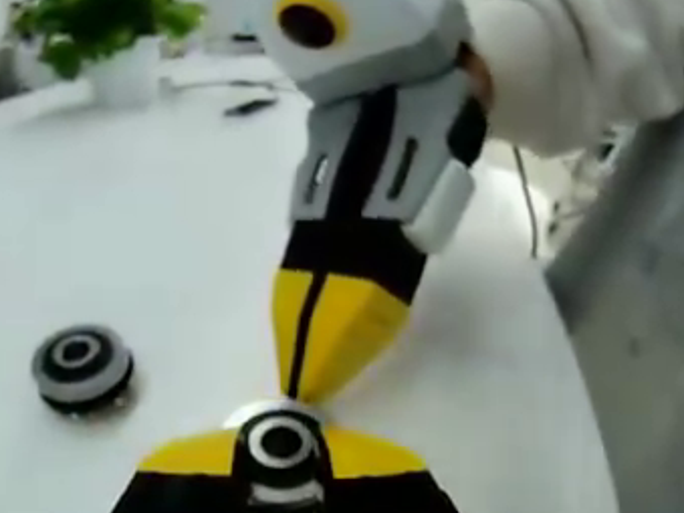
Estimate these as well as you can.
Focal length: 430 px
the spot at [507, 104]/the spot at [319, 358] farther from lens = spot at [507, 104]
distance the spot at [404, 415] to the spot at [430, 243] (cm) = 7
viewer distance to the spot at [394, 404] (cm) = 17
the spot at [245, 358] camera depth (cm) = 18
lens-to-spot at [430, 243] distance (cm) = 14
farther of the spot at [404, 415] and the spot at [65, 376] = spot at [404, 415]
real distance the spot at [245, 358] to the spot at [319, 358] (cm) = 6
